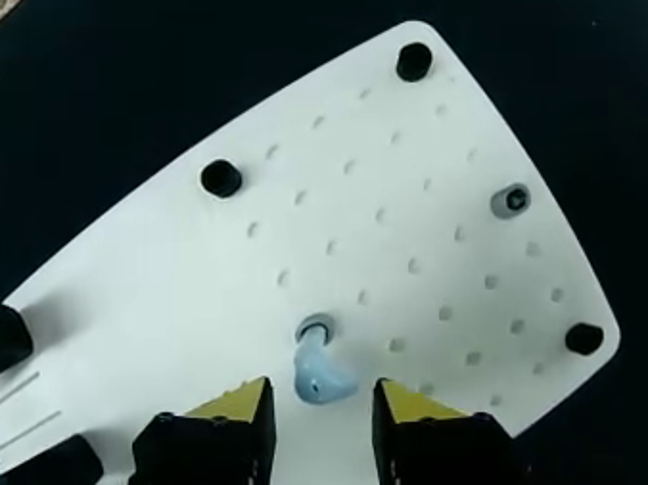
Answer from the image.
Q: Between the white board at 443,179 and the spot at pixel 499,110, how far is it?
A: About 4.2 centimetres
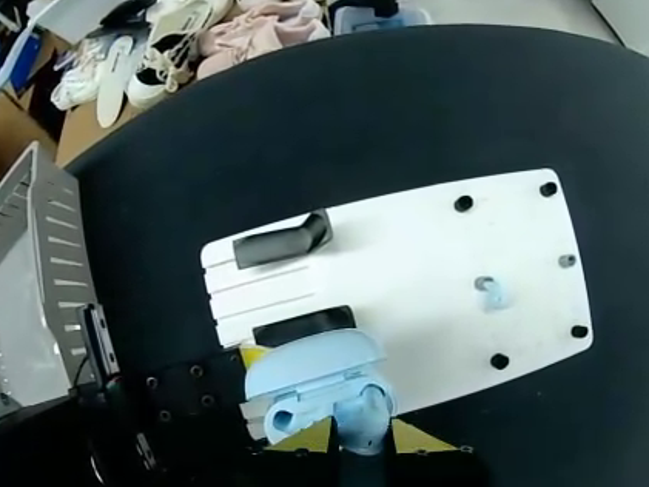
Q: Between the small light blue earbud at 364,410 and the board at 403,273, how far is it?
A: About 13.6 centimetres
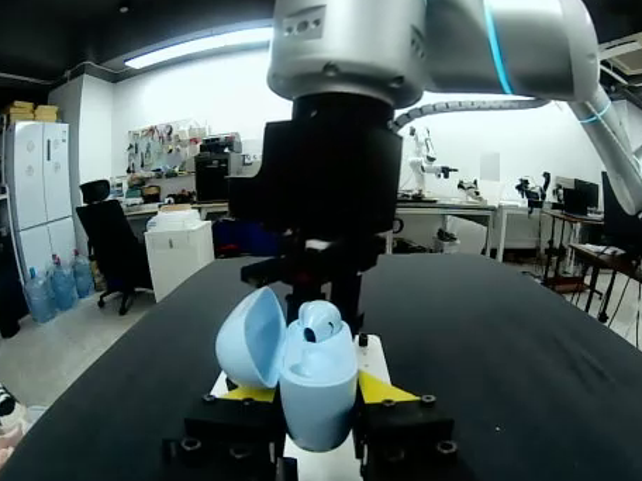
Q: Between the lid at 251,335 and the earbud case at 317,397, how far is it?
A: About 2.7 centimetres
